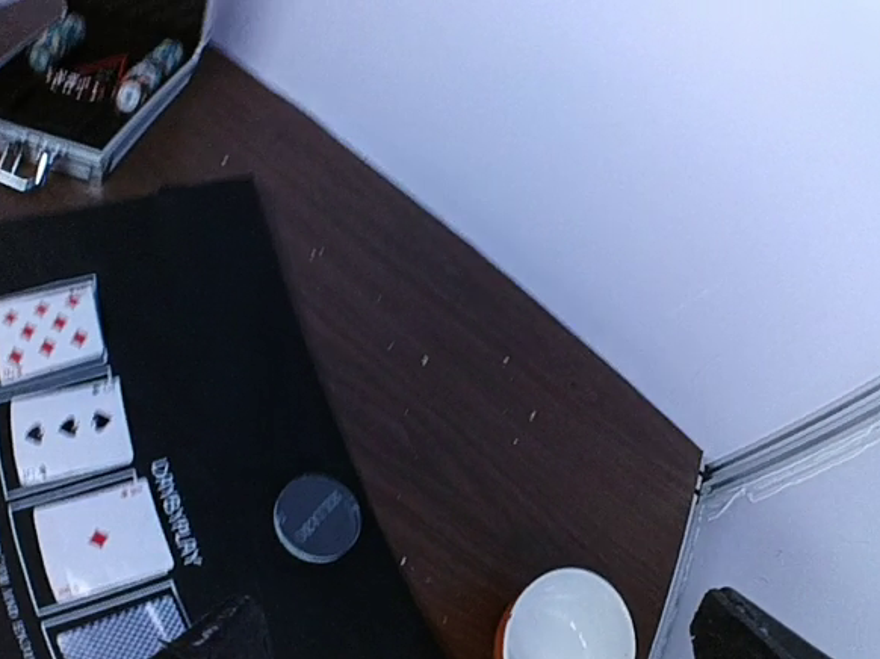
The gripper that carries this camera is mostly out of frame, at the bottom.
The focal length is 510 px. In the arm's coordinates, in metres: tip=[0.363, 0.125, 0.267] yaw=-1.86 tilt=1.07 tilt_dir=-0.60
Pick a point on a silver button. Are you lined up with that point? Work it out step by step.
Silver button: at (316, 517)
Spot straight below the gripper: (289, 637)
Gap right in the picture ≈ 0.011 m
Gap up in the picture ≈ 0.083 m
Picture right, in the arm's axes = (cos(yaw), sin(yaw)) = (cos(-1.86), sin(-1.86)) = (-0.285, -0.958)
Picture up, in the arm's axes = (-sin(yaw), cos(yaw)) = (0.958, -0.285)
Move = gap right × picture right + gap up × picture up = 0.011 × (-0.285, -0.958) + 0.083 × (0.958, -0.285) = (0.076, -0.034) m
New position = tip + move = (0.363, 0.125) + (0.076, -0.034) = (0.439, 0.091) m
Distance to move = √(0.076² + (-0.034)²) = 0.083 m
Lined up (within 0.02 m)? 0.083 ≥ 0.02, so no
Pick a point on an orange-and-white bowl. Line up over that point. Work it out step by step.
Orange-and-white bowl: at (570, 644)
Spot straight below the gripper: (289, 637)
Gap right in the picture ≈ 0.210 m
Gap up in the picture ≈ 0.000 m
Picture right, in the arm's axes = (cos(yaw), sin(yaw)) = (cos(-1.86), sin(-1.86)) = (-0.285, -0.958)
Picture up, in the arm's axes = (-sin(yaw), cos(yaw)) = (0.958, -0.285)
Move = gap right × picture right + gap up × picture up = 0.210 × (-0.285, -0.958) + 0.000 × (0.958, -0.285) = (-0.060, -0.201) m
New position = tip + move = (0.363, 0.125) + (-0.060, -0.201) = (0.303, -0.076) m
Distance to move = √((-0.060)² + (-0.201)²) = 0.210 m
Already lined up (within 0.02 m)? 0.210 ≥ 0.02, so no
